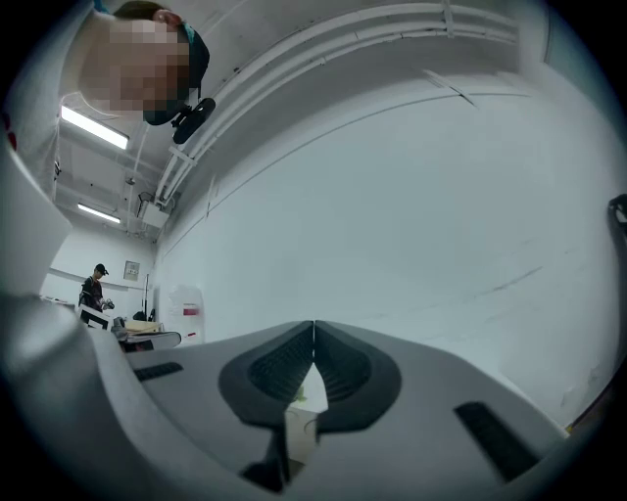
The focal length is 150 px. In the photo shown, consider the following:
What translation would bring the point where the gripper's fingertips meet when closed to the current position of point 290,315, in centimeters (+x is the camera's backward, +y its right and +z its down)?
(-53.1, -10.0, 25.2)

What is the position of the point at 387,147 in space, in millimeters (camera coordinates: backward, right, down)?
(-604, 363, -503)

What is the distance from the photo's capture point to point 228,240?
40.73 inches

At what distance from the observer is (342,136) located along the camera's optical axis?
75.6 cm

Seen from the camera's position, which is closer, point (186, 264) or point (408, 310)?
point (408, 310)

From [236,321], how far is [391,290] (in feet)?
2.86

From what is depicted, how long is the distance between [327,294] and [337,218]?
32.6cm

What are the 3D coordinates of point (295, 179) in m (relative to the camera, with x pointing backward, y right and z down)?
(-0.840, -0.112, -0.417)

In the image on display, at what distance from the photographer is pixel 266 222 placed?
86.4cm

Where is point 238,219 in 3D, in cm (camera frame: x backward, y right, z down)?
(-103.2, -56.6, -21.9)

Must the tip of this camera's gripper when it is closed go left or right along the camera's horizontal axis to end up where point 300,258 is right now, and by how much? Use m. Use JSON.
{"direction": "left", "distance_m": 0.057}

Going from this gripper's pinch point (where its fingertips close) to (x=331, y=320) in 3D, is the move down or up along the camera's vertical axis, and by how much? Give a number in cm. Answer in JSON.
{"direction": "down", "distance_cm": 22.8}

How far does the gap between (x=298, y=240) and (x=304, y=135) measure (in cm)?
81.1

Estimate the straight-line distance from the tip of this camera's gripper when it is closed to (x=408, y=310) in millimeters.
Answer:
481

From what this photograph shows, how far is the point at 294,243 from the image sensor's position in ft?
2.38

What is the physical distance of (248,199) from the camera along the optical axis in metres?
1.04

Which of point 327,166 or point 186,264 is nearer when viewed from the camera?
point 327,166

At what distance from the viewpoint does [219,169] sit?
161.8cm

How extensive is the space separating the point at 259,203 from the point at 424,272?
997mm

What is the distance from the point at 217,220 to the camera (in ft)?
4.00

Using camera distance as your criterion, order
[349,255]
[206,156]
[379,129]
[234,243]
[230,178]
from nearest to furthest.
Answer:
[349,255]
[379,129]
[234,243]
[230,178]
[206,156]

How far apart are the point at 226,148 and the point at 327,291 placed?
2446 mm

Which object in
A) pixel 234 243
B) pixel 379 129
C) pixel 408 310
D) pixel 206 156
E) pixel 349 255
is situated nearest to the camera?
pixel 408 310

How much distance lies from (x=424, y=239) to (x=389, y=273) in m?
0.18

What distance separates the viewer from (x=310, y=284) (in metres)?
0.63

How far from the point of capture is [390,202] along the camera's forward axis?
54.6 cm
